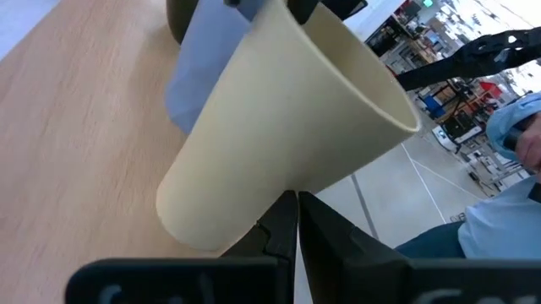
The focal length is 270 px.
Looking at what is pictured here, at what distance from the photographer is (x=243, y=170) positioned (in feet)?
0.36

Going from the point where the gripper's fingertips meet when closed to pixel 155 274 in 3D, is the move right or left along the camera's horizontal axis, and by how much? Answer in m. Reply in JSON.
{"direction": "left", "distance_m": 0.025}

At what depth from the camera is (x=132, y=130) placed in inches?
6.92

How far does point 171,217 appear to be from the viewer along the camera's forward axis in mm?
146

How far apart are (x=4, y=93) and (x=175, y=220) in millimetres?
112

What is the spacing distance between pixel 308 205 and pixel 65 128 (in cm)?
14.3

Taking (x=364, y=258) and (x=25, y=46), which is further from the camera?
(x=25, y=46)

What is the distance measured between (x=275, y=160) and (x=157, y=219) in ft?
0.29

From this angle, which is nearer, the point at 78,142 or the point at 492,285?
the point at 492,285

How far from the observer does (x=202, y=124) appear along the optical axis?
0.12m

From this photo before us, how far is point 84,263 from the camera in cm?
11.9

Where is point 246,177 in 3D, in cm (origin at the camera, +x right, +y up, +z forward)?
(-1.1, -0.9, 11.2)

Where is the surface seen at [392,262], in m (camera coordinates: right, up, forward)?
(0.017, -0.016, 0.039)

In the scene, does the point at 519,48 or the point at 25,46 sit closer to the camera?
the point at 25,46

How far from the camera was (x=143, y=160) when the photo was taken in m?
0.17

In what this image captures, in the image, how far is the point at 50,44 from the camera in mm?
179

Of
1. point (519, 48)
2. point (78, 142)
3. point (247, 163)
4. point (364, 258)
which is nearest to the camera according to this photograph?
point (364, 258)

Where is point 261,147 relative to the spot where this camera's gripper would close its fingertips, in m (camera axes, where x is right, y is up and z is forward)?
(-0.014, 0.022, -0.008)

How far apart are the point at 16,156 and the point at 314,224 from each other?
142 mm

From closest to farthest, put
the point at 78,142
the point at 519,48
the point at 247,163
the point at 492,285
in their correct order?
the point at 492,285, the point at 247,163, the point at 78,142, the point at 519,48

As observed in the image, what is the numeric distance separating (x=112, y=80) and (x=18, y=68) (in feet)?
0.16

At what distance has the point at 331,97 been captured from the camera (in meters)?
0.08

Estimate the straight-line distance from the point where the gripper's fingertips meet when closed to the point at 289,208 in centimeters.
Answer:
2.3

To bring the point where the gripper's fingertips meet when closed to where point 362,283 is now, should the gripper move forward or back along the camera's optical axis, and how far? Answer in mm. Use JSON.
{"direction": "back", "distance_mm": 61}

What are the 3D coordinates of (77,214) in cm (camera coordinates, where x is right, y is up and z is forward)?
(-9.2, -2.8, 12.7)

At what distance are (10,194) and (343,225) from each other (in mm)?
138

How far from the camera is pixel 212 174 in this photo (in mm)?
119
